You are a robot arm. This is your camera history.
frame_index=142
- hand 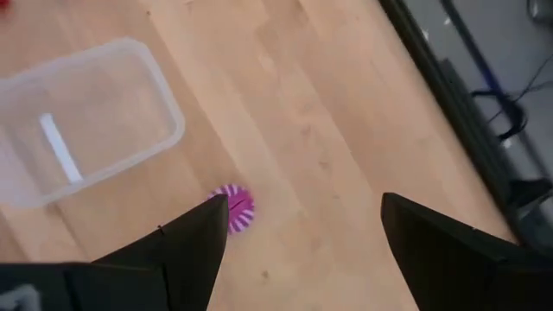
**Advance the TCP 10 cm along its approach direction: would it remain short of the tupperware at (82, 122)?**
yes

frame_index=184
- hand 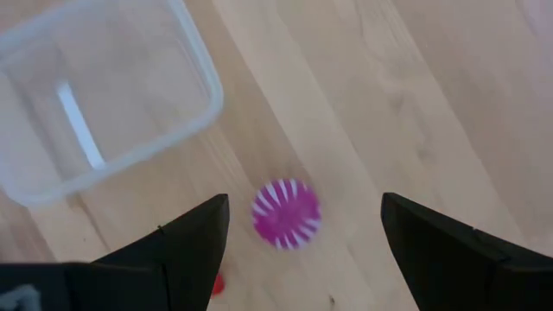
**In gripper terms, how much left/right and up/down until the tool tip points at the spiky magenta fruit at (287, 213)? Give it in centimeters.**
left 0.3 cm / down 5.9 cm

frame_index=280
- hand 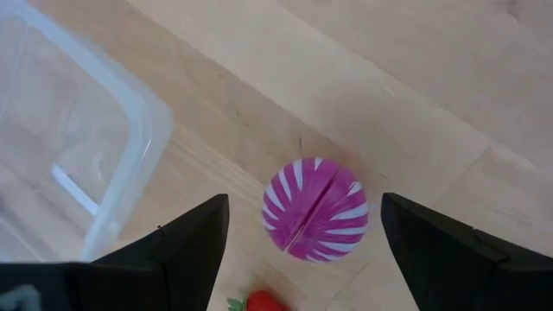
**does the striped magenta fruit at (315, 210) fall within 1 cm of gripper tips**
no

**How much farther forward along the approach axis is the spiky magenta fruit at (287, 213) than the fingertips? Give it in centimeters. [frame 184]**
roughly 8.8 cm

